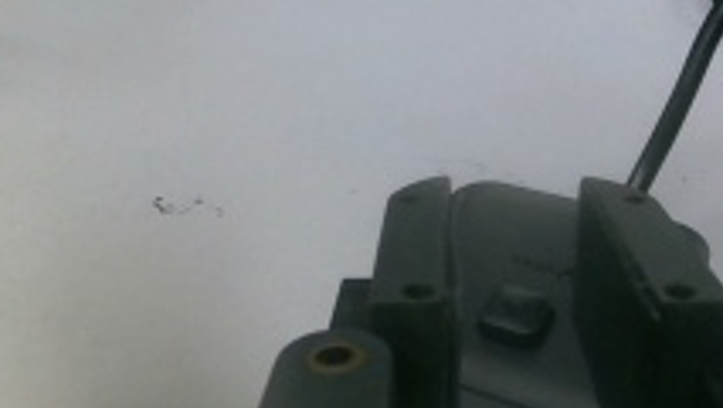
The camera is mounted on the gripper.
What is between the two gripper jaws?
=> A dark grey rounded object with a raised bump
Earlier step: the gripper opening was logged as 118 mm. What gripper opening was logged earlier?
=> 118 mm
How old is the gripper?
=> I can't tell the gripper's age from the photo.
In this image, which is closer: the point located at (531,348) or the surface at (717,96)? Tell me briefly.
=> It's the point located at (531,348).
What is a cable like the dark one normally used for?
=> Carrying power or signals
